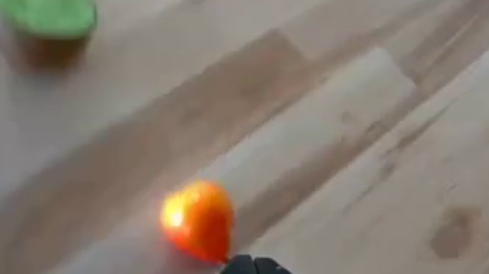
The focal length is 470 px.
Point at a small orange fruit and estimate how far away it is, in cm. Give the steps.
Location: (196, 216)
Edges: (197, 182), (197, 257)
Span in pixels = 257 - 182 = 75 px
Physical span ≈ 3.3 cm
Distance from the camera = focal length · physical span / span in pixels = 470 · 3.3 / 75 = 20.7 cm
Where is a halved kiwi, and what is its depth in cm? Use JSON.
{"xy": [41, 6], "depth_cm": 20.6}
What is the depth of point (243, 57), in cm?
26.2
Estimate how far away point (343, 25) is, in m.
0.287
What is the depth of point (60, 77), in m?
0.233
